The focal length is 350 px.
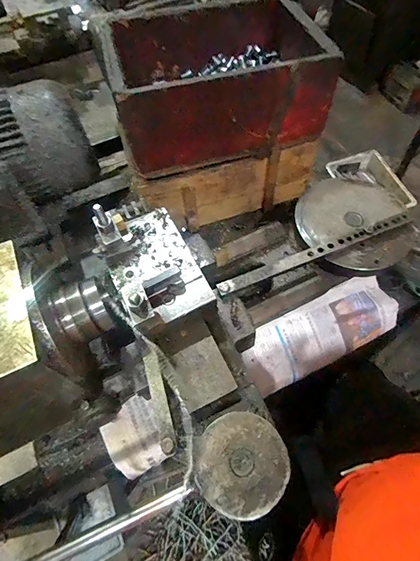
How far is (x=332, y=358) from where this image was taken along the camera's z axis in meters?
0.61

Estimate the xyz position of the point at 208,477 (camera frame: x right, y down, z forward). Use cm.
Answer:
(-0.1, 21.1, 38.6)

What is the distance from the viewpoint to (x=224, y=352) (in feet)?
1.55

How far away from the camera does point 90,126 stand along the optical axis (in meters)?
0.99

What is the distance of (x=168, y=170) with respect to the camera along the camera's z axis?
601mm

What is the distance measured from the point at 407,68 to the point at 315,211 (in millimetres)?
2192

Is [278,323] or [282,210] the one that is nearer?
[278,323]

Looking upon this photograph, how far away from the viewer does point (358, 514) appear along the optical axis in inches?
15.05

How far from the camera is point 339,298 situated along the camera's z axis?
0.62 m

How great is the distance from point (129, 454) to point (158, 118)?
1.717 ft

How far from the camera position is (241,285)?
0.51 metres

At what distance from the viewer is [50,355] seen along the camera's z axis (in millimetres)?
358

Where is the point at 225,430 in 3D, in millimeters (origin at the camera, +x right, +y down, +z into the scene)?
(18, 170, 406)

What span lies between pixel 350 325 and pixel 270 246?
205mm

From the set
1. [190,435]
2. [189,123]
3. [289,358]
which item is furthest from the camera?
[289,358]

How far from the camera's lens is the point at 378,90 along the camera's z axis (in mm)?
2142

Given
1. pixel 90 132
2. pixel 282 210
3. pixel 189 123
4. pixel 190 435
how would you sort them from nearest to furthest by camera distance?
pixel 190 435 < pixel 189 123 < pixel 282 210 < pixel 90 132

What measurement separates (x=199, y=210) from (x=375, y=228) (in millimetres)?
335

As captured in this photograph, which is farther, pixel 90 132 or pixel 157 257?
pixel 90 132

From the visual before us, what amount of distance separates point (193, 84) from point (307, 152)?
27.7cm

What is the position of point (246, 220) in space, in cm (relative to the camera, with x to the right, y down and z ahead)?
(8.0, -13.3, 75.6)

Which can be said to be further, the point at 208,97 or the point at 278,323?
the point at 278,323

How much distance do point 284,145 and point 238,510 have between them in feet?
1.84
